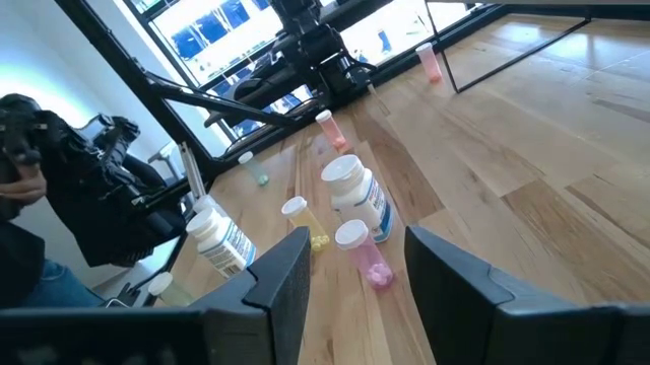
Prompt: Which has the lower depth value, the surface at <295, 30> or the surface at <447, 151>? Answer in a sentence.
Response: The surface at <447, 151> is the nearer one.

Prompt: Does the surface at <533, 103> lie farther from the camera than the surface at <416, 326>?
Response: yes

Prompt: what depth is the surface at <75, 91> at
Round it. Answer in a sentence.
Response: It's roughly 223 cm from the lens.

